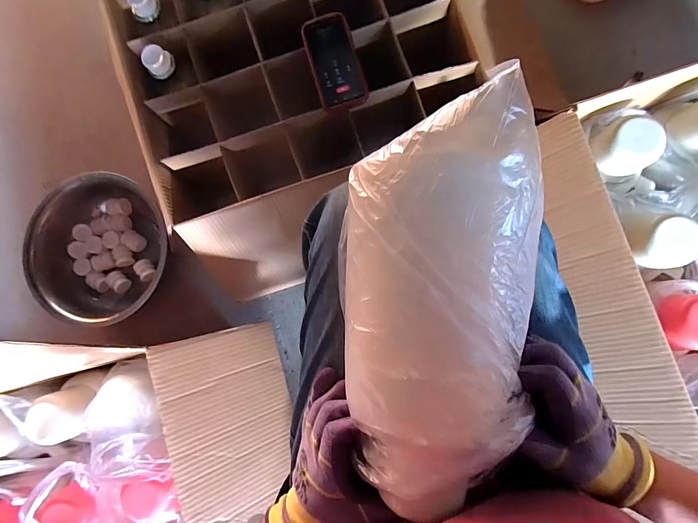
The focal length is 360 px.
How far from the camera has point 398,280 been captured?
247mm

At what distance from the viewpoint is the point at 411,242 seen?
24.1 centimetres

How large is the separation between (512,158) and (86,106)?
1.105m

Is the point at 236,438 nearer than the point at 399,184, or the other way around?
the point at 399,184

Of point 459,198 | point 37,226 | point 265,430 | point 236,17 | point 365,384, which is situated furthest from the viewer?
point 37,226

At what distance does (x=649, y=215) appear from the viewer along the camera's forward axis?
51.6cm

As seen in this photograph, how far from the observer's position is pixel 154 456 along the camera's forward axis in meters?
0.530

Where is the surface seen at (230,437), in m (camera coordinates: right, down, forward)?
(-0.192, 0.286, 0.573)

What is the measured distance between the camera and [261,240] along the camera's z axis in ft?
2.229

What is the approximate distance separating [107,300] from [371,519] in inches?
33.50

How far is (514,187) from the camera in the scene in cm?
20.7

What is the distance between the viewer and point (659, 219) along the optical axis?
1.678ft

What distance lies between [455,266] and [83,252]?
94.6 centimetres

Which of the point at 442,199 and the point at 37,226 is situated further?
the point at 37,226

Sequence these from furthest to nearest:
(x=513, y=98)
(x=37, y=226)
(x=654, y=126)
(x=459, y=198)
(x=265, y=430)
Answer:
1. (x=37, y=226)
2. (x=265, y=430)
3. (x=654, y=126)
4. (x=459, y=198)
5. (x=513, y=98)

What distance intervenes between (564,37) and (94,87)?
3.761 ft

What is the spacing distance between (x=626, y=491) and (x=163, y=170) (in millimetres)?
775

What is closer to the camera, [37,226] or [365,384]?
[365,384]

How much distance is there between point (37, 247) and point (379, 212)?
922mm

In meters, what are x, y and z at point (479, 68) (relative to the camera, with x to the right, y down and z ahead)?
(0.222, -0.327, 0.619)

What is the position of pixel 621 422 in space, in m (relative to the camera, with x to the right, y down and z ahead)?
(0.393, 0.233, 0.513)

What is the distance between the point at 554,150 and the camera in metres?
0.527

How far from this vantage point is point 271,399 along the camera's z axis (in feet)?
2.045
